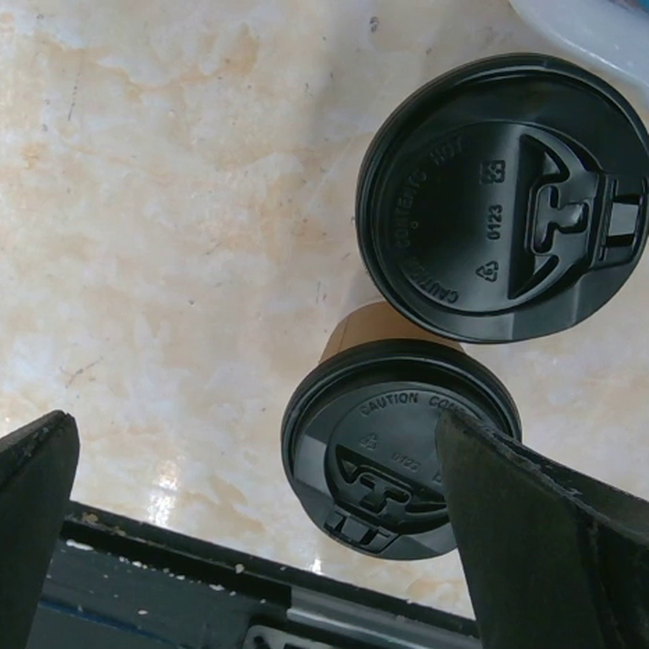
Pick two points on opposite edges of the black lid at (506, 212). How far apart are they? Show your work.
Actual span: about 8.4 cm
Endpoints: (506, 56), (506, 340)
Span in pixels = 340 - 56 = 284 px
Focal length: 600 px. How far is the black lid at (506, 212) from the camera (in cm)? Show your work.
Distance = focal length * actual span / span in pixels = 600 * 8.4 / 284 = 17.7 cm
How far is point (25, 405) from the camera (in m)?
0.355
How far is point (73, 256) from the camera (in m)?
0.311
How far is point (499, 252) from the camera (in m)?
0.183
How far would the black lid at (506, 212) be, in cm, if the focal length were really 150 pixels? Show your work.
Distance = focal length * actual span / span in pixels = 150 * 8.4 / 284 = 4.4 cm
